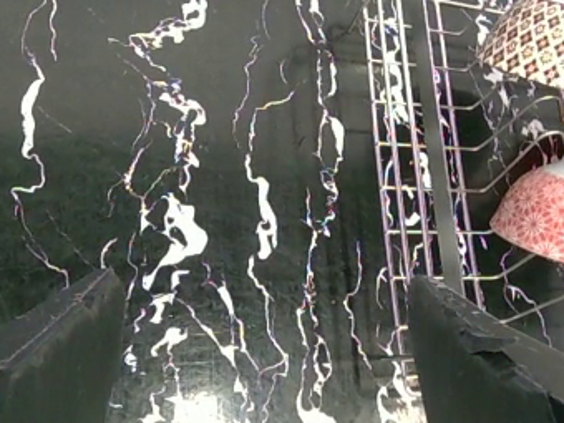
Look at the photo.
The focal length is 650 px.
[request] Which sits closer to the camera, the spot at (x=158, y=257) or the spot at (x=87, y=359), in this frame? Reply in plain English.
[reply] Depth-wise, of the spot at (x=158, y=257) and the spot at (x=87, y=359), the nearer is the spot at (x=87, y=359).
[request] Report the depth value at the spot at (x=272, y=392). Reply in plain English.
[reply] The spot at (x=272, y=392) lies at roughly 15.0 in from the camera.
[request] What's the distance from my viewpoint to the spot at (x=50, y=375)? Reply in plain English.
[reply] In camera coordinates, the spot at (x=50, y=375) has a depth of 4.0 in.
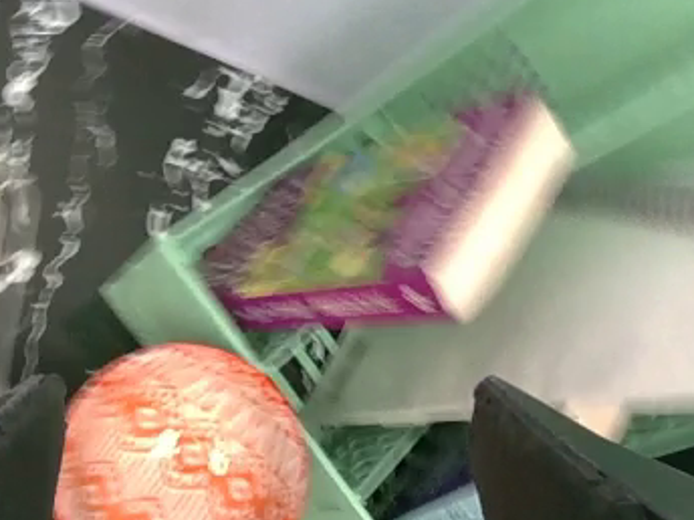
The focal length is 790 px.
[request] Which sits closer to the camera, the spot at (x=628, y=452) or the spot at (x=93, y=119), in this frame? Reply in plain English.
[reply] Depth-wise, of the spot at (x=628, y=452) and the spot at (x=93, y=119), the nearer is the spot at (x=628, y=452).
[request] Report the depth value at the spot at (x=107, y=250). Reply in plain English.
[reply] The spot at (x=107, y=250) lies at roughly 17.9 in from the camera.
[request] What's the distance from my viewpoint to the spot at (x=596, y=414)? Reply in plain English.
[reply] In camera coordinates, the spot at (x=596, y=414) has a depth of 13.2 in.
